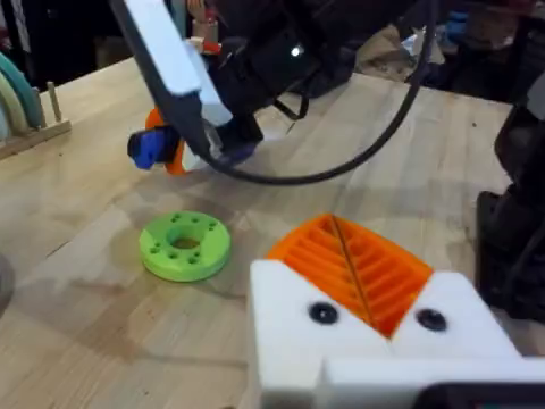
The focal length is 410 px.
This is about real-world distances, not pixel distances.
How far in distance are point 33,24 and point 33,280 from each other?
1799mm

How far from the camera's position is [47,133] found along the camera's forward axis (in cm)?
55.4

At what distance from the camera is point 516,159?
0.39 metres

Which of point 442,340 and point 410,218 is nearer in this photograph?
point 442,340

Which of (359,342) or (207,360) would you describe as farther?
(207,360)

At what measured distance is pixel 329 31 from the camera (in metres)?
0.36

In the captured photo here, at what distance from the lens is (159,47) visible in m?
0.27

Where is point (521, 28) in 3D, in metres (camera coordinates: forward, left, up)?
(1.617, -0.907, 0.643)

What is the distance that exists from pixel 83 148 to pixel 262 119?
0.29 meters

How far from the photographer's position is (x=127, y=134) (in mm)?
596

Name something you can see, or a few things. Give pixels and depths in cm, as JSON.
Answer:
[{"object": "table", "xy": [83, 216], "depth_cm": 43.7}, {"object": "plate rack", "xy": [14, 147], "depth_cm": 51.9}, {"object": "lime-green disc", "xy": [184, 245], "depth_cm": 41.1}]

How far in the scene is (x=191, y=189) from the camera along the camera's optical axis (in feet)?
1.65

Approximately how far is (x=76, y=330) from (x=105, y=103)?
46.0 centimetres

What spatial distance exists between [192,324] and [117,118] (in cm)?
41.6

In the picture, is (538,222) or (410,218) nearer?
(538,222)

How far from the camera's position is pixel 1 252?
0.38 metres

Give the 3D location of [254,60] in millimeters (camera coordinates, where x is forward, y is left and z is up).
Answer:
(375, 16, 130)

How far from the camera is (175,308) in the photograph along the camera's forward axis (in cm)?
35.2
